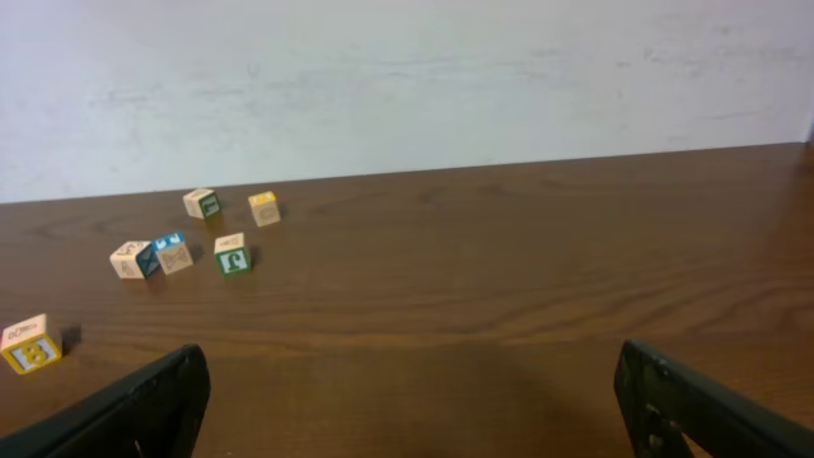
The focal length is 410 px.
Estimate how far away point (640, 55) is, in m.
0.533
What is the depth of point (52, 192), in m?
0.642
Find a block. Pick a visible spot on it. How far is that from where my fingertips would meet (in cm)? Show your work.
Where the fingertips would meet: at (402, 378), depth ~ 9.5 cm
Block: at (32, 337), depth ~ 32.5 cm
Ahead = object depth - fingertip depth = 32.5 - 9.5 = 23.0 cm
Right of the fingertips ~ -29.5 cm
Down from the fingertips ~ 5.3 cm
Distance = sqrt(ahead**2 + right**2 + down**2) = sqrt(23.0**2 + (-29.5)**2 + 5.3**2) = 37.8 cm
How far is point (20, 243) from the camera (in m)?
0.523
